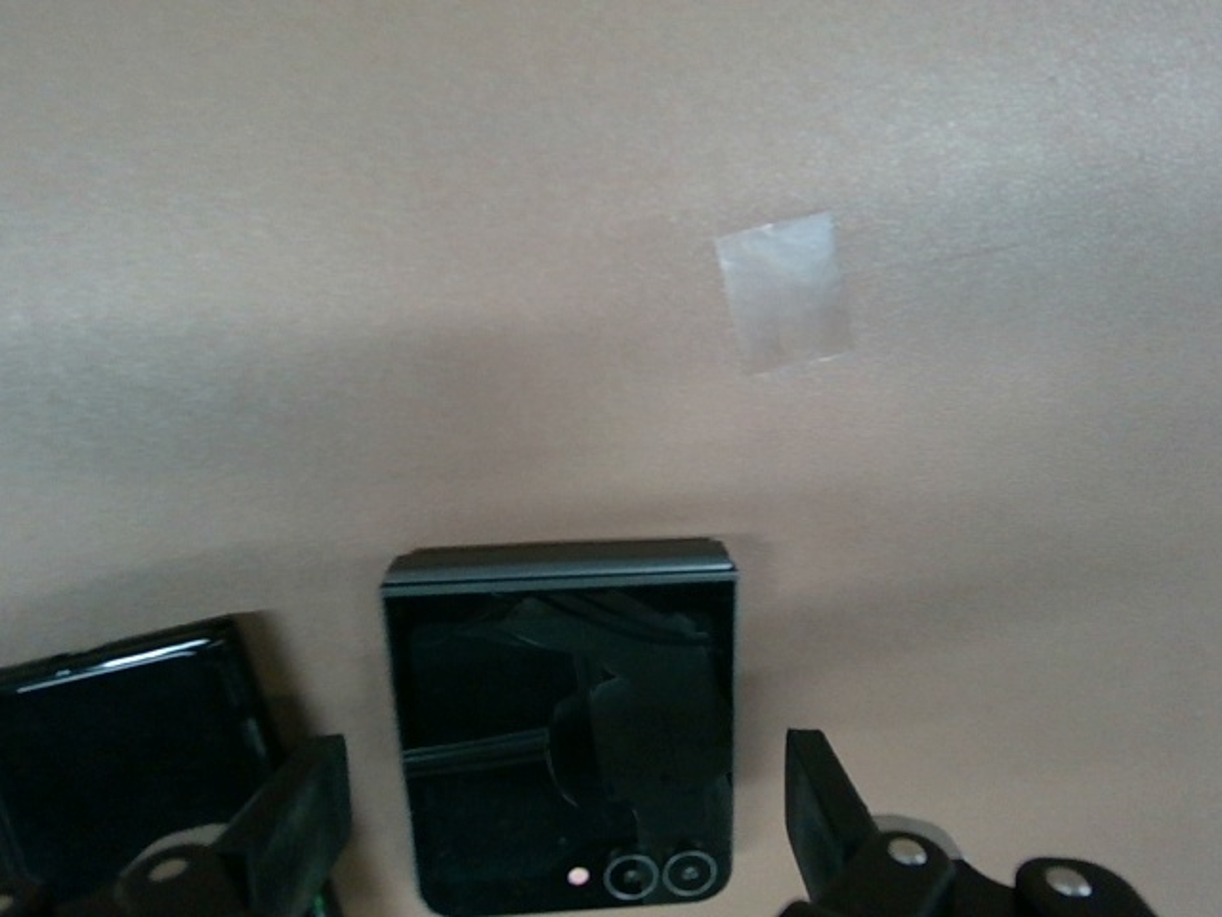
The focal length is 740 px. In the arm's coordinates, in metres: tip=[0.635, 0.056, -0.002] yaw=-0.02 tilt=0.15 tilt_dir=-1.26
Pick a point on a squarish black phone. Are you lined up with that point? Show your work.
Squarish black phone: pixel (560, 723)
Where the gripper would land: (570, 746)
Gap right in the image ≈ -0.001 m
Gap up in the image ≈ 0.011 m
Image right, in the arm's axes = (cos(yaw), sin(yaw)) = (cos(-0.02), sin(-0.02)) = (1.000, -0.020)
Image up, in the arm's axes = (-sin(yaw), cos(yaw)) = (0.020, 1.000)
Move = gap right × image right + gap up × image up = -0.001 × (1.000, -0.020) + 0.011 × (0.020, 1.000) = (-0.001, 0.011) m
Goal = tip + move = (0.635, 0.056) + (-0.001, 0.011) = (0.634, 0.067) m
Distance to move = √((-0.001)² + 0.011²) = 0.011 m
Lined up (within 0.02 m)? 0.011 < 0.02, so yes
